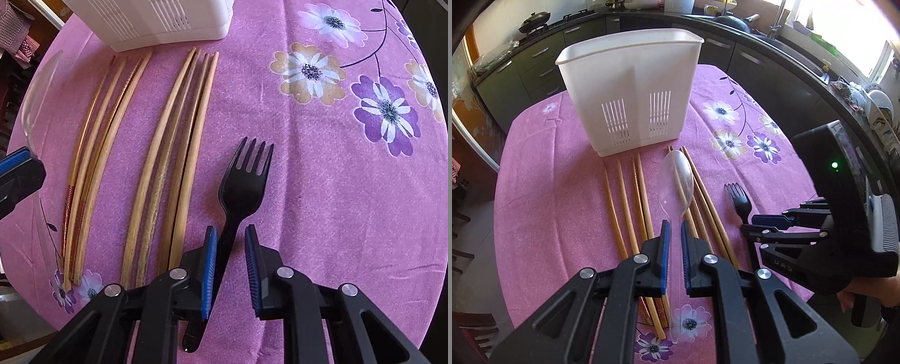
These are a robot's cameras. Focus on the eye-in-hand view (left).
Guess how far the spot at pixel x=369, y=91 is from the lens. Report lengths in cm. The distance between the lens and the spot at pixel x=369, y=91 is 13.3 cm.
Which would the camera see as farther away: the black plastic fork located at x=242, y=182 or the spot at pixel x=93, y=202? When the black plastic fork located at x=242, y=182 and the spot at pixel x=93, y=202 are compared by camera distance, the farther is the spot at pixel x=93, y=202.
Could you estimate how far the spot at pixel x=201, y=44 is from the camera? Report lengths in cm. Relative to the camera, the spot at pixel x=201, y=44 sits at a depth of 16.6 cm.
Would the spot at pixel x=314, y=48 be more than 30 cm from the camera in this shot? No.
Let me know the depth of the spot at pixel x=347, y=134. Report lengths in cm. From the viewpoint of this photo, the spot at pixel x=347, y=134 is 13.2 cm away.
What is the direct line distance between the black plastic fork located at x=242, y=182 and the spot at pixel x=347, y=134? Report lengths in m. The 3D distance between the black plastic fork located at x=242, y=182 and the spot at pixel x=347, y=134 comes to 0.085 m.
